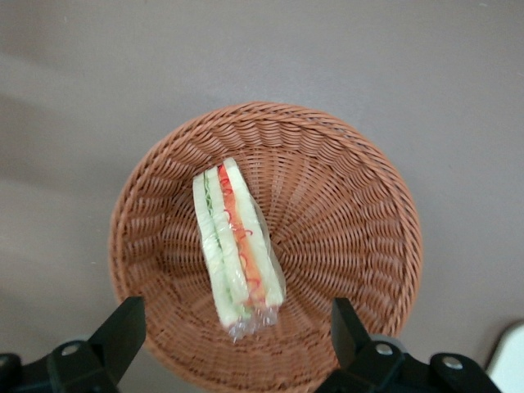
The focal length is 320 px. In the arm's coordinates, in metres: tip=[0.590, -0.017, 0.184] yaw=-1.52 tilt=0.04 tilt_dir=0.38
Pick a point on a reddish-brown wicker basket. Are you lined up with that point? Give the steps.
Reddish-brown wicker basket: pixel (333, 200)
Going straight down, the gripper lands at: (248, 257)
Offset right in the picture ~ 0.082 m
Offset up in the picture ~ 0.031 m
Picture right, in the arm's axes = (cos(yaw), sin(yaw)) = (cos(-1.52), sin(-1.52)) = (0.051, -0.999)
Picture up, in the arm's axes = (-sin(yaw), cos(yaw)) = (0.999, 0.051)
Move = offset right * picture right + offset up * picture up = 0.082 * (0.051, -0.999) + 0.031 * (0.999, 0.051) = (0.035, -0.080) m
New position = tip + move = (0.590, -0.017) + (0.035, -0.080) = (0.625, -0.097) m
Length of the move = sqrt(0.035**2 + (-0.080)**2) = 0.087 m
Lined up (within 0.02 m)? 0.087 >= 0.02, so no
